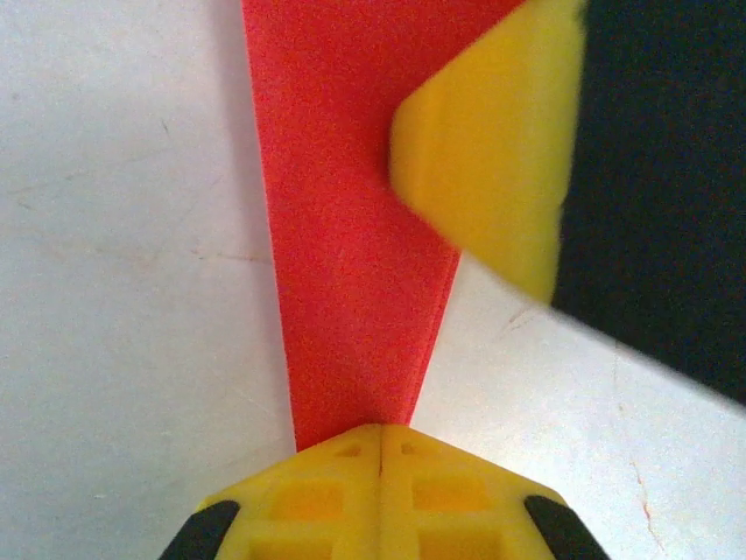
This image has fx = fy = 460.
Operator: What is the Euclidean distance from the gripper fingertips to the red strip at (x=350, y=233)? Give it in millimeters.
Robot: 45 mm
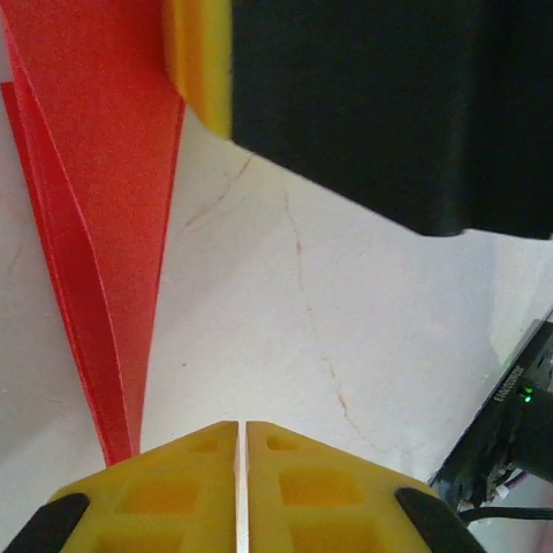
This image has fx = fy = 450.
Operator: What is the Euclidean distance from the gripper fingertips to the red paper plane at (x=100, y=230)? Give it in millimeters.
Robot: 53 mm
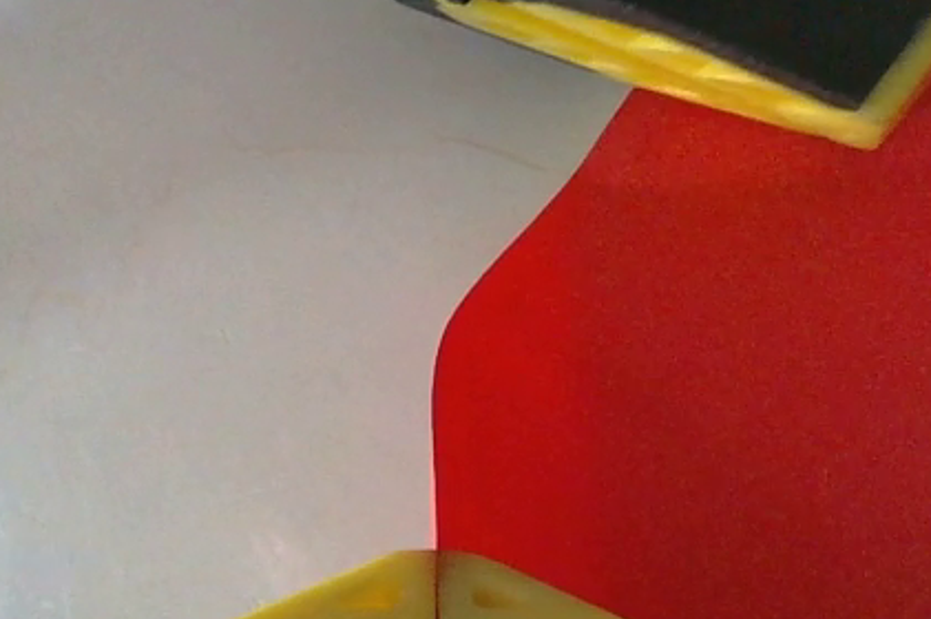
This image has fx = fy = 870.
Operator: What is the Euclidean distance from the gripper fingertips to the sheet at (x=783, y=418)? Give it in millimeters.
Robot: 58 mm
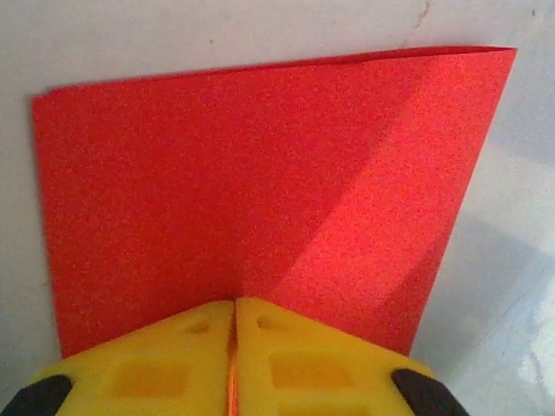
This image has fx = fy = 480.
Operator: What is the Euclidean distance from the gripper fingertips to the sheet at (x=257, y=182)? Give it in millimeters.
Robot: 32 mm
